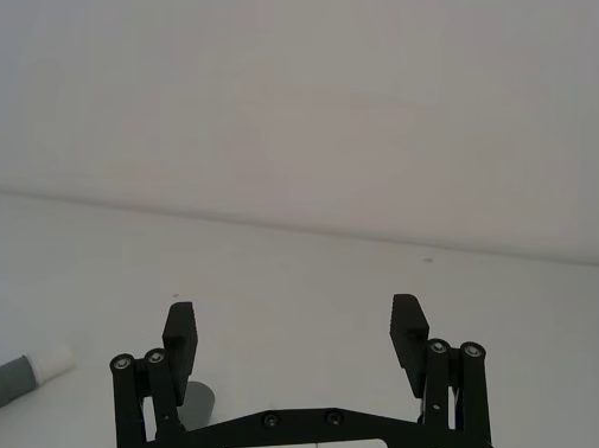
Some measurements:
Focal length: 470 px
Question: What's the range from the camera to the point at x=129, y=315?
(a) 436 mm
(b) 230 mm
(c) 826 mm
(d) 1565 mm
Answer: (a) 436 mm

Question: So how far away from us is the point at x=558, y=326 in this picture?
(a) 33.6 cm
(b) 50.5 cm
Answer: (b) 50.5 cm

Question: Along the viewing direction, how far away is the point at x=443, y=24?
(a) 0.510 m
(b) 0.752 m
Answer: (a) 0.510 m

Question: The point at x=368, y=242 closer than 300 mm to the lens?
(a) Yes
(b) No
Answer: (b) No

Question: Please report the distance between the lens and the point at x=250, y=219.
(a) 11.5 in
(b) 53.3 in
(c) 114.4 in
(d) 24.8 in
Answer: (d) 24.8 in

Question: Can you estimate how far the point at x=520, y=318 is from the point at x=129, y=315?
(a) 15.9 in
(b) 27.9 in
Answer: (a) 15.9 in

